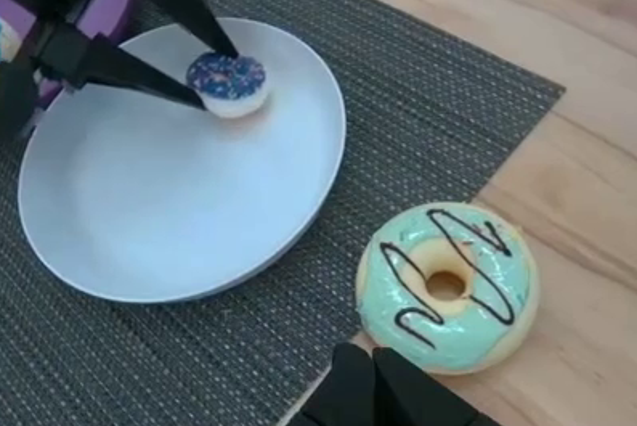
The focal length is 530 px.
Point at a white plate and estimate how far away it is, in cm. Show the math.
Pixel: (170, 193)
Endpoints: (31, 245), (341, 98)
Apparent size = √((341 - 31)² + (245 - 98)²) = 343 px
True size ≈ 19.0 cm
Distance = focal length · true size / apparent size = 530 · 19.0 / 343 = 29.4 cm
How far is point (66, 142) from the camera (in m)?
0.327
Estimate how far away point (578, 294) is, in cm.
25.1
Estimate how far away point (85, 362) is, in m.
0.281
